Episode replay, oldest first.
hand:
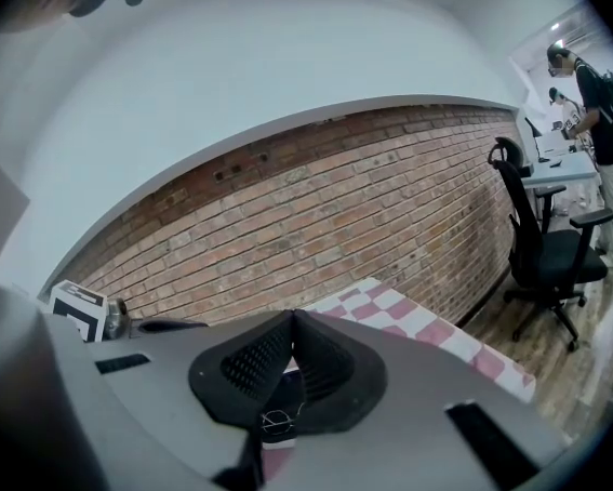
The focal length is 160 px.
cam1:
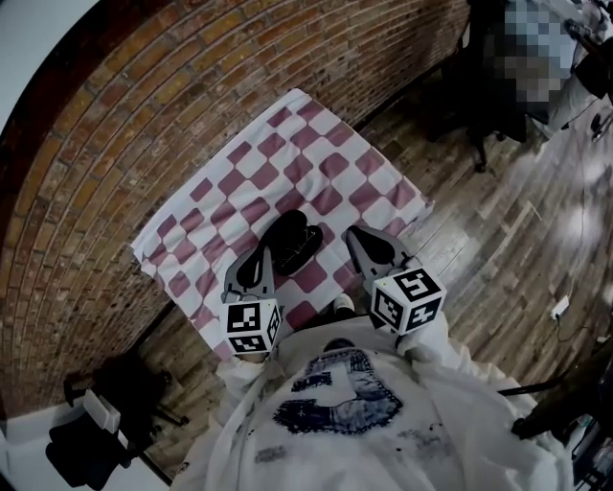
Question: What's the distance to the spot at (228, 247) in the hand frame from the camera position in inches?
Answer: 23.8

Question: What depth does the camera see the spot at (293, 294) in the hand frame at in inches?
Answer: 25.9

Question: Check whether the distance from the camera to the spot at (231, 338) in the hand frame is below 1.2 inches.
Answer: No

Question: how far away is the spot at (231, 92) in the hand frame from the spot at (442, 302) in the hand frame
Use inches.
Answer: 55.6

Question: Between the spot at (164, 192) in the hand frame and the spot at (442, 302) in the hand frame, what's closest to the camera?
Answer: spot at (164, 192) in the hand frame

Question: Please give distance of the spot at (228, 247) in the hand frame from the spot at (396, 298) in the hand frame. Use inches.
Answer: 24.5

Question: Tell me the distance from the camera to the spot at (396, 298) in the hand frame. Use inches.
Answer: 18.7

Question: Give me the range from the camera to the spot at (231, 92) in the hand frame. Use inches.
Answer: 15.8

